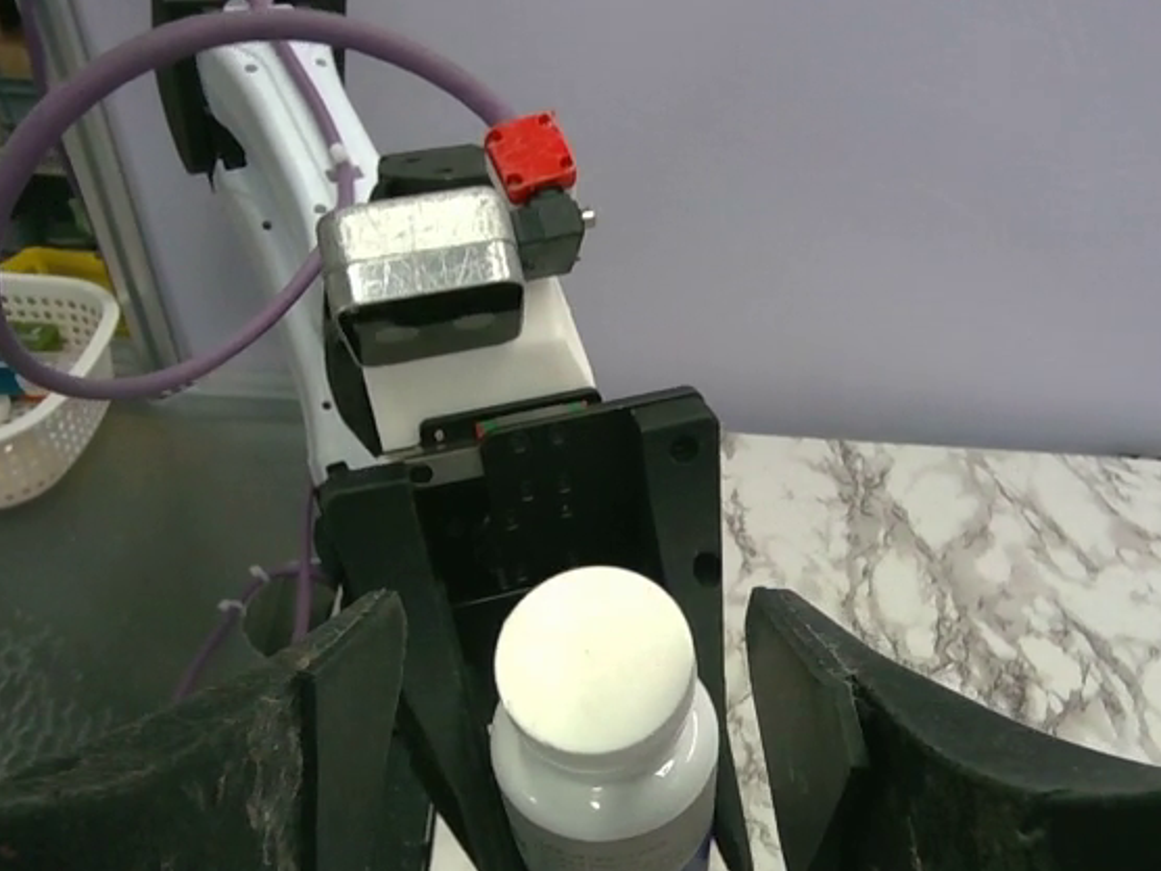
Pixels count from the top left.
Wider than 8 cm? I mean the round white cap near (594, 656). (Y/N)

N

how far the round white cap near (594, 656) from the bottle near (602, 738)
[cm]

The bottle near (602, 738) lies at a distance from the round white cap near (594, 656) of about 1.6 cm.

Looking at this photo, what's the depth of the round white cap near (594, 656) (cm)?

The z-distance from the camera to the round white cap near (594, 656) is 15.9 cm.

What's the range from the camera to the bottle near (602, 738) (cm)?

The estimated depth of the bottle near (602, 738) from the camera is 14.9 cm.

